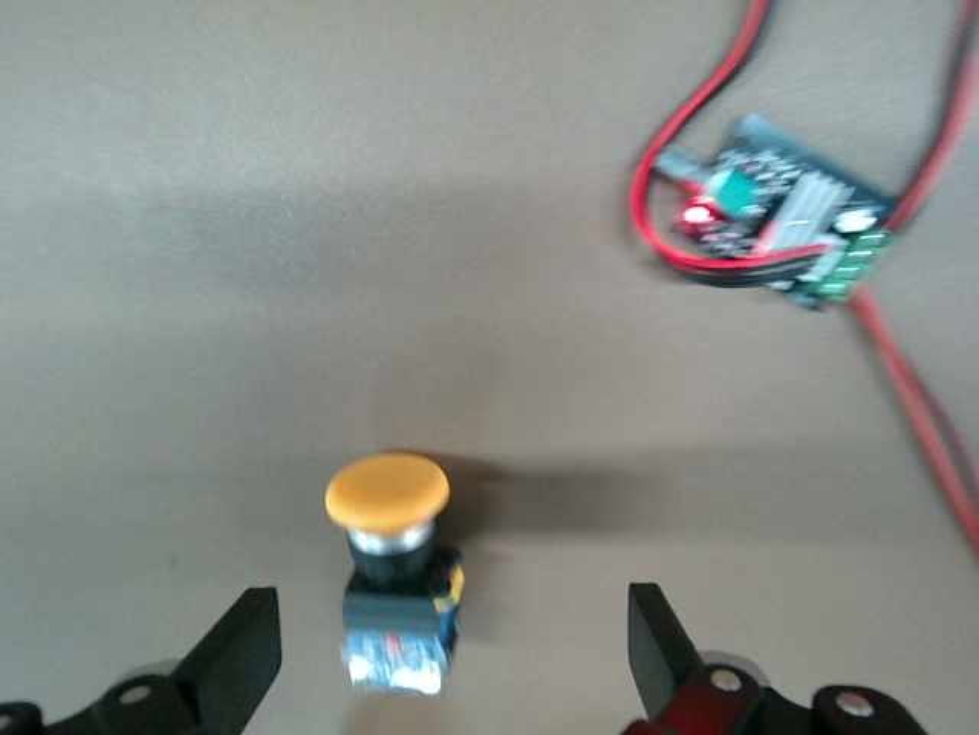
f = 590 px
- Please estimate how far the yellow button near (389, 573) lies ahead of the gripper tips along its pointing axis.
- 2.9 cm
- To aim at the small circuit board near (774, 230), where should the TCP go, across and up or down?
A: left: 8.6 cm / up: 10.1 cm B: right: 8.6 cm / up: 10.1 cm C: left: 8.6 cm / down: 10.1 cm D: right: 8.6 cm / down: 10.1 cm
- B
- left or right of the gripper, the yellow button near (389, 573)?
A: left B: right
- A
